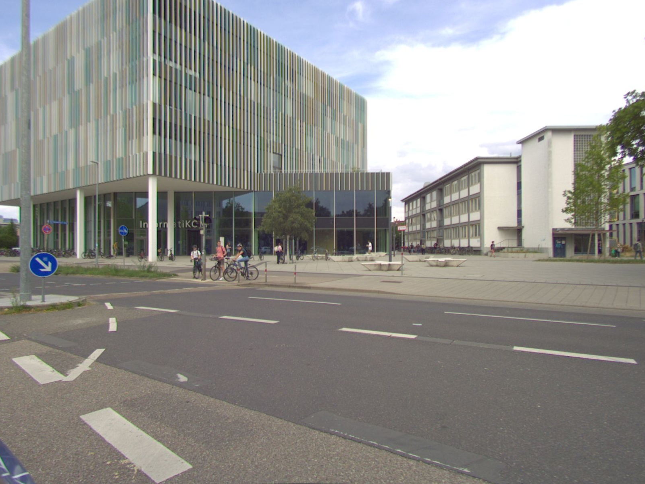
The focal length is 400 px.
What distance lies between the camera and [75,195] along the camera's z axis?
166ft

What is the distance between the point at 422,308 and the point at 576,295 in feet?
18.7

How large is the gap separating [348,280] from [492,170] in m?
37.4

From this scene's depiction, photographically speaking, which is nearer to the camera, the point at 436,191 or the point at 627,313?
the point at 627,313

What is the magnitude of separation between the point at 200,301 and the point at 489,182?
44.5m

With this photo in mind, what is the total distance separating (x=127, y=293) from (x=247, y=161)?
36516mm

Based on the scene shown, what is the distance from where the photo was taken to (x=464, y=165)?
51866 mm

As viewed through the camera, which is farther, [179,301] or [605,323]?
[179,301]

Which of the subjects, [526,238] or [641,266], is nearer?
[641,266]

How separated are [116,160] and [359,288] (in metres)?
35.4

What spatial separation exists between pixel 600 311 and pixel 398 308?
4.68 meters

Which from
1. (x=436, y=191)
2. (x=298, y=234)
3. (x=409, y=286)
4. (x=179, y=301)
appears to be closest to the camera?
(x=179, y=301)

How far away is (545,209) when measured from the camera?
137 feet

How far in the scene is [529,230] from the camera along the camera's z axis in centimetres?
4489

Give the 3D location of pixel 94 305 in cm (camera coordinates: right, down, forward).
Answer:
(-597, 162, 1030)

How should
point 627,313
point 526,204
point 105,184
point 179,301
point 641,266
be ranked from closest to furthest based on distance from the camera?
point 627,313 → point 179,301 → point 641,266 → point 105,184 → point 526,204

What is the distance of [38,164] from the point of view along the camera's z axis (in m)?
50.5

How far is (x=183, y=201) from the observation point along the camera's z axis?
58638mm

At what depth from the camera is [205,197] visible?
53.9 m

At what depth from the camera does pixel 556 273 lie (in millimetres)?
18330

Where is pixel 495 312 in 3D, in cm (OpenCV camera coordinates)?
(400, 160, 949)

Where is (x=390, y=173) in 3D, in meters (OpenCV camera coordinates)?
(8.33, -8.22, 49.83)

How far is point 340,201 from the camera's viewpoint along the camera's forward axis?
4969 centimetres
